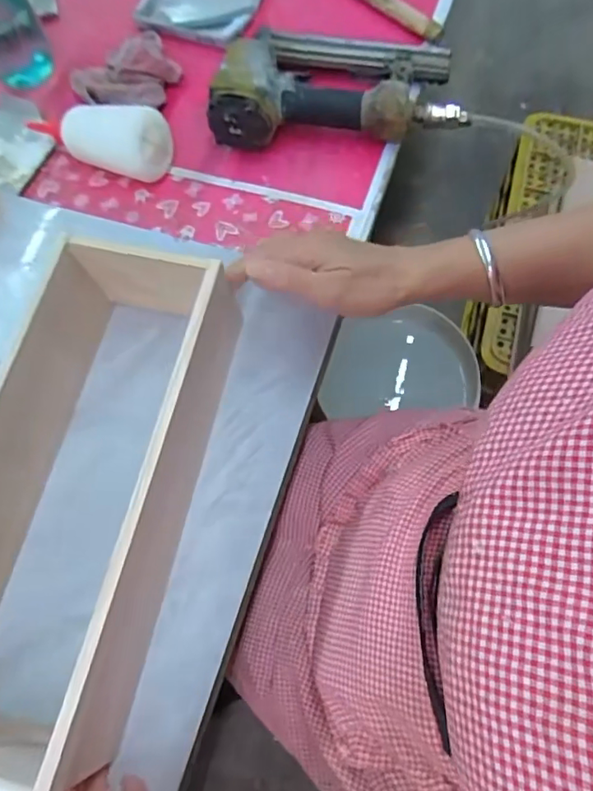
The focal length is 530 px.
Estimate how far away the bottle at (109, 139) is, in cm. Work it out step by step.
Opposite edges: (28, 123), (170, 168)
True span: about 14.8 cm
Span in the image = sqrt((170 - 28)^2 + (168 - 123)^2) = 149 px
Distance from the camera = focal length * true span / span in the image = 530 * 14.8 / 149 = 52.6 cm
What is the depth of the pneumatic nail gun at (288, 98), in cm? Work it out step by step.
Opposite edges: (209, 127), (467, 111)
True span: about 26.3 cm
Span in the image = sqrt((467 - 209)^2 + (127 - 111)^2) = 258 px
Distance from the camera = focal length * true span / span in the image = 530 * 26.3 / 258 = 54.0 cm
